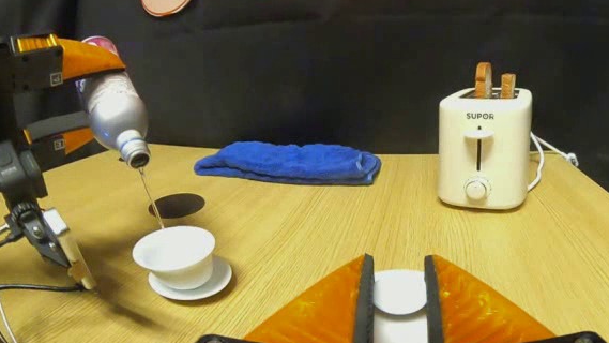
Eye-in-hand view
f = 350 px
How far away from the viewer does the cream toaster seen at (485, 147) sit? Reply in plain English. 0.372 meters from the camera.
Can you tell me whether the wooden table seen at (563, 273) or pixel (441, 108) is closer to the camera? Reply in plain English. That's the wooden table seen at (563, 273).
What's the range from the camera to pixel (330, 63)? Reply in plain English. Roughly 0.651 meters.
